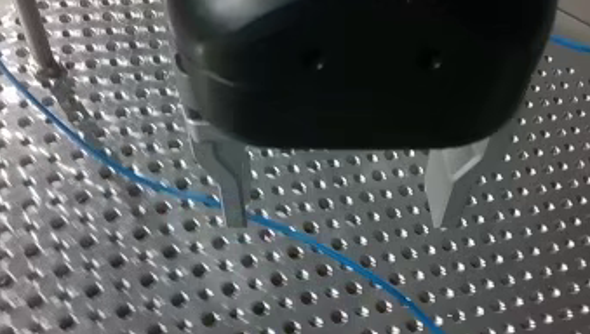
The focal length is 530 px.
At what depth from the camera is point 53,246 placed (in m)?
0.292

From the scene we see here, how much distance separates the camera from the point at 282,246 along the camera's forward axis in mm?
314

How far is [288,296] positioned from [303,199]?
0.211ft

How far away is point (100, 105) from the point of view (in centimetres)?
34.4

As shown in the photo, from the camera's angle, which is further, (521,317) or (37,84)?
(37,84)

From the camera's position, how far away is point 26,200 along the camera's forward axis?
30.3 cm

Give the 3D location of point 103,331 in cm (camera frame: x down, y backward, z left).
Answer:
(8.5, -27.3, 9.9)

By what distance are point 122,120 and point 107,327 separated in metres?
0.132

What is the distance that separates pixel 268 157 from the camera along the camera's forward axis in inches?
13.56

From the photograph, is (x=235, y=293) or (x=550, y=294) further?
(x=550, y=294)

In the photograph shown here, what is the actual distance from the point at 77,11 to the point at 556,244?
365 mm

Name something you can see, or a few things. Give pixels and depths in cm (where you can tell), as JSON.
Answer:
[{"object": "cable", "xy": [319, 247]}, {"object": "upright post", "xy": [30, 25], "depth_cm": 31.6}]

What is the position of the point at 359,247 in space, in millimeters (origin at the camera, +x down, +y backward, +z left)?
(50, -321, -39)

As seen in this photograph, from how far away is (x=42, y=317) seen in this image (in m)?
0.272

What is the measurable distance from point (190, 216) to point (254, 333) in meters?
0.079

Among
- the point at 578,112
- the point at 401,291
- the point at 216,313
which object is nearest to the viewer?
the point at 216,313

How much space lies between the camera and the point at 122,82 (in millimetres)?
356

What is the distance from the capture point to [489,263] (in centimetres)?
33.1
